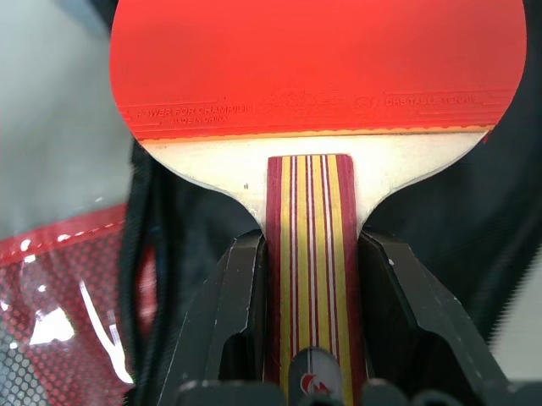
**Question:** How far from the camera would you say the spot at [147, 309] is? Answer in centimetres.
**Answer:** 16.0 cm.

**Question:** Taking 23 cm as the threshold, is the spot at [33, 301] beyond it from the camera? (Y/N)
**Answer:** N.

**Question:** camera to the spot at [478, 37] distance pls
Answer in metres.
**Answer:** 0.096 m.

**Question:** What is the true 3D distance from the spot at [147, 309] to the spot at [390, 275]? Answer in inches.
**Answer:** 5.1 in.

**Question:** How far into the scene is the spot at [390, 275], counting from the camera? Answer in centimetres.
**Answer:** 6.8 cm.

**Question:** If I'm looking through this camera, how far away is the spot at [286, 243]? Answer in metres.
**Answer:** 0.085 m.

